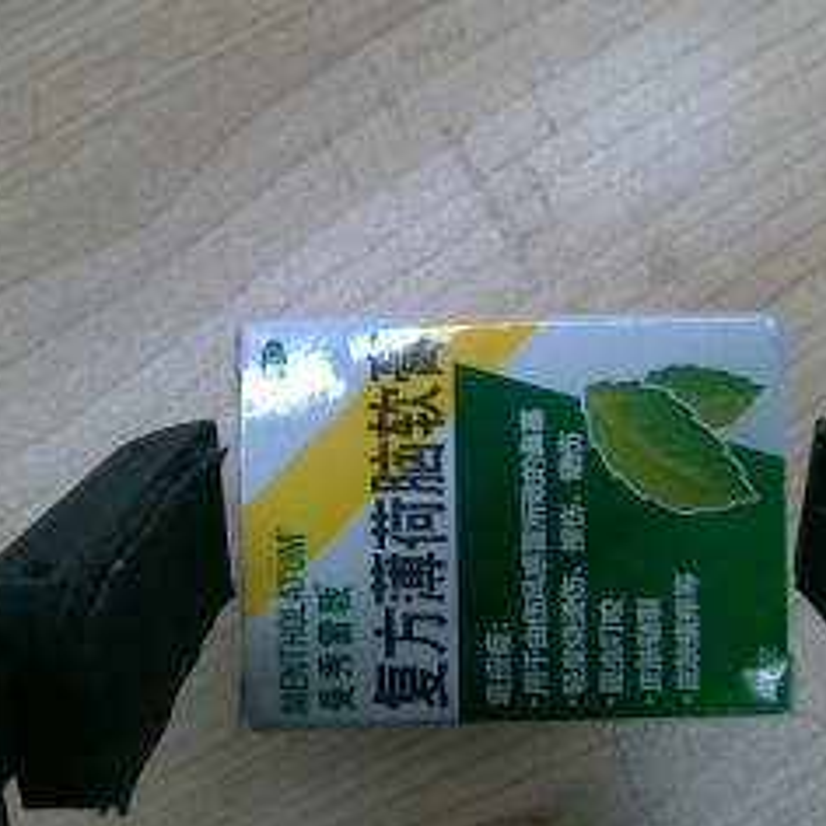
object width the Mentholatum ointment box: 5.7 cm
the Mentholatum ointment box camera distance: 8.0 cm
